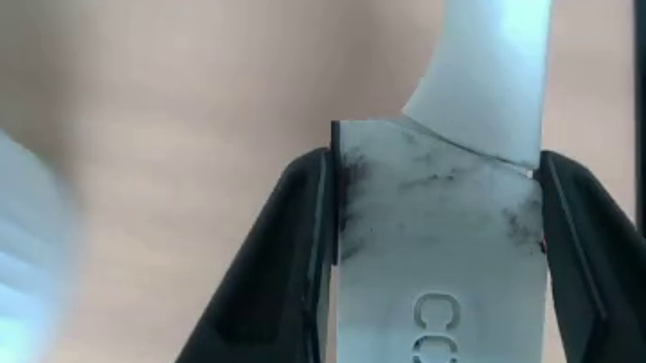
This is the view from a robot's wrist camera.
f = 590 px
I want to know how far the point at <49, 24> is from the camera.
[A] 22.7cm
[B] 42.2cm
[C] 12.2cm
B
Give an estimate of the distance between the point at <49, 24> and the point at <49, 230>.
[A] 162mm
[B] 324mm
A
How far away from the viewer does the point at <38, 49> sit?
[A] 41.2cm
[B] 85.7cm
A
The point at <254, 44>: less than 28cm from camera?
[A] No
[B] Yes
A
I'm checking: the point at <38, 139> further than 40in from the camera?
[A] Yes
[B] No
B
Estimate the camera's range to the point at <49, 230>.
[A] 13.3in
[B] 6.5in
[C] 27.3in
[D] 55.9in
A
